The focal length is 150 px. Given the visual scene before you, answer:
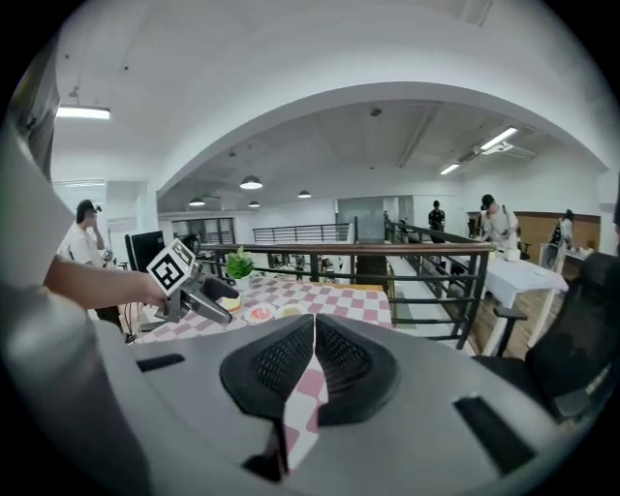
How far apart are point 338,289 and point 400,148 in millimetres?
5084

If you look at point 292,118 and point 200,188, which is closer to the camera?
point 292,118

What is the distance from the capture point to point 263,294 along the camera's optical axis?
33.59 inches

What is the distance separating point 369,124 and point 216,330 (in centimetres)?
439.6

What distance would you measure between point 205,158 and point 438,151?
231.15 inches

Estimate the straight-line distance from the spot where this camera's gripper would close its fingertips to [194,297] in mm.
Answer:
251

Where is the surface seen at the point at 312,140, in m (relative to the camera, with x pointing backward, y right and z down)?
(-3.588, -0.068, -2.901)

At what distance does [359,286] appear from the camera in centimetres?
89.3

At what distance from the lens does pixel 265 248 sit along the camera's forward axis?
125.6cm

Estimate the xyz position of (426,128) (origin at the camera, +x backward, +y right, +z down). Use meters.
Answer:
(-2.386, 2.635, -2.750)

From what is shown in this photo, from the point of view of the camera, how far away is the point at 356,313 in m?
0.630

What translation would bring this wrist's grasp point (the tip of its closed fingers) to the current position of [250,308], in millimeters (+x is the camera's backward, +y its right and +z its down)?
(-590, -330, 281)

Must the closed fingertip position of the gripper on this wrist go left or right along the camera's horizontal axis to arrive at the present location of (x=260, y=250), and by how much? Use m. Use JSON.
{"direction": "left", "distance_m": 0.488}

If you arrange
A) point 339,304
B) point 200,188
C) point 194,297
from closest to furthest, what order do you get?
point 194,297
point 339,304
point 200,188

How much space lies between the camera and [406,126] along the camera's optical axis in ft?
8.796

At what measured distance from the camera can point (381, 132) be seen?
309.3 cm

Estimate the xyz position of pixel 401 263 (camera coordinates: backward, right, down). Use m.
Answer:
(-3.322, 2.153, 0.451)

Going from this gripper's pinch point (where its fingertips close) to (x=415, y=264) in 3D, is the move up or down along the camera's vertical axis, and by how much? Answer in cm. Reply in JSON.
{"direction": "down", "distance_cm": 37.9}

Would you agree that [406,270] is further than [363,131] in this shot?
No

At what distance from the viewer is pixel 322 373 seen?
35.1cm

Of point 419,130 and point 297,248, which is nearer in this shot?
point 297,248

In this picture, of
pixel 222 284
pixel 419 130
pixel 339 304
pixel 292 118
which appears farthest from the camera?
pixel 419 130

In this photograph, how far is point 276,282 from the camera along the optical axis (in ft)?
3.394

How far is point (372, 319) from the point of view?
57.5cm

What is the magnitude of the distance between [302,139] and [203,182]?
404.9 cm

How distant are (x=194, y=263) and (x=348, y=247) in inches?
35.18

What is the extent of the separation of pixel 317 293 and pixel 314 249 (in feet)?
1.134
